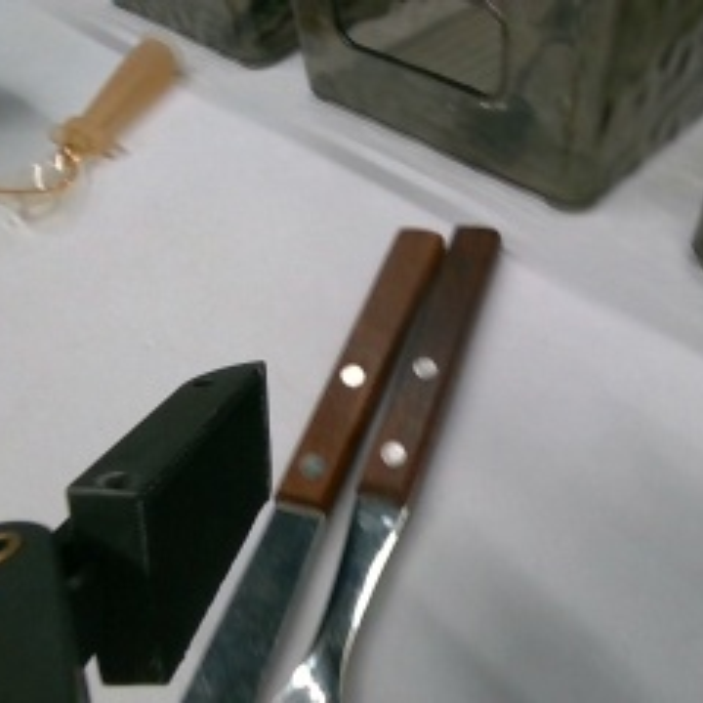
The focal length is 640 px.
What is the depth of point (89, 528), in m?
0.064
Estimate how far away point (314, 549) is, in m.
0.145
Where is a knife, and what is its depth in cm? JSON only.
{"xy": [350, 393], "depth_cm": 16.4}
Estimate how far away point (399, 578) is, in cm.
14.2
